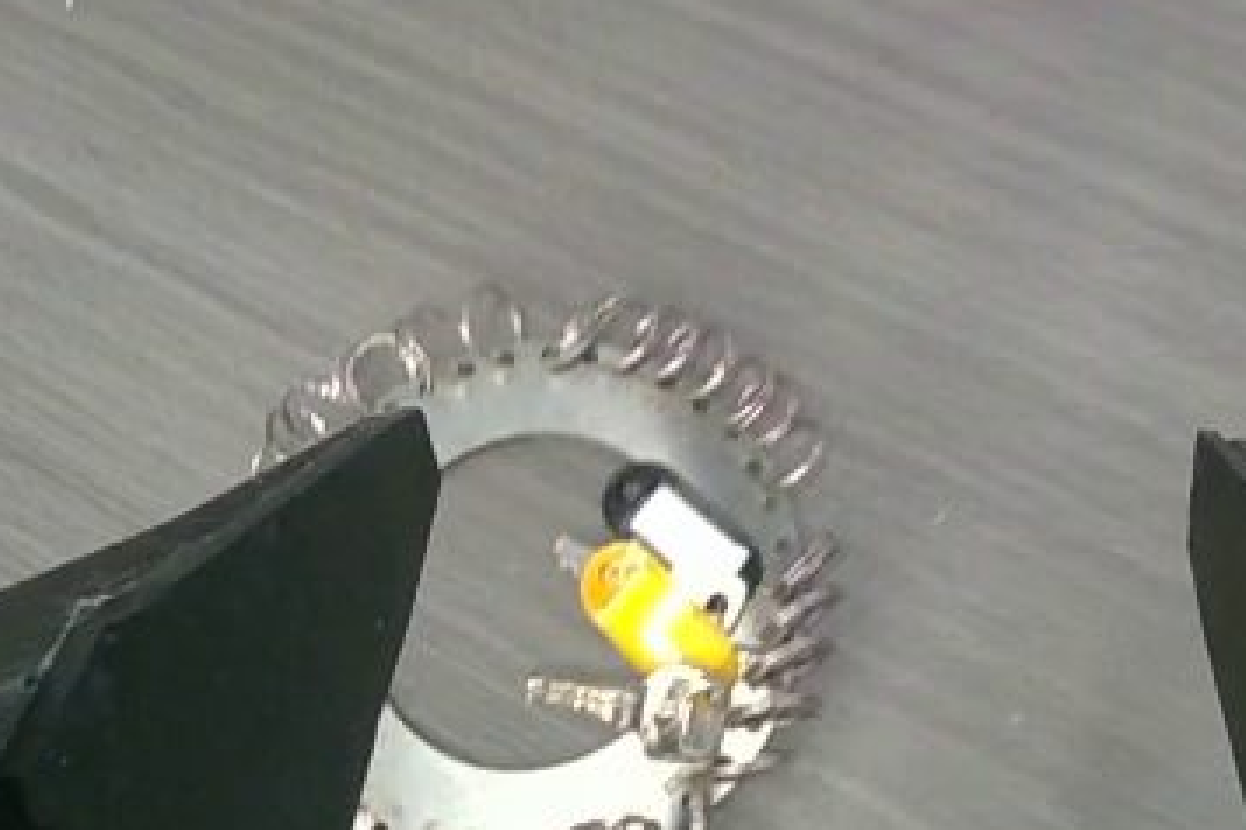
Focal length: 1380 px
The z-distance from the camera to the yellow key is 13 inches.
